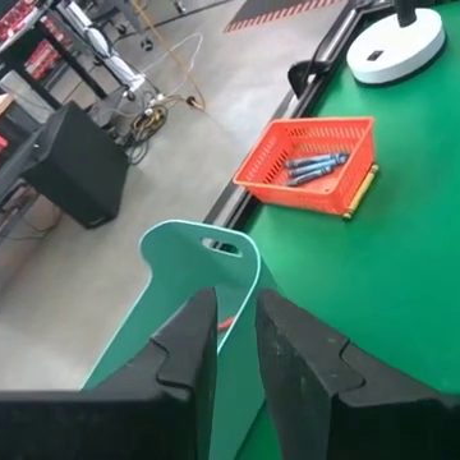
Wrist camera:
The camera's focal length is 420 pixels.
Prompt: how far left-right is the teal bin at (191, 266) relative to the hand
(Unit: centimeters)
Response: 2.1 to the left

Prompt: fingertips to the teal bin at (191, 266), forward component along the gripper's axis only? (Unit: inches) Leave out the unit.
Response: 13.9

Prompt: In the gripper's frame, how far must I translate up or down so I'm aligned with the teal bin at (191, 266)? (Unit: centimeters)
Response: 14.9 down

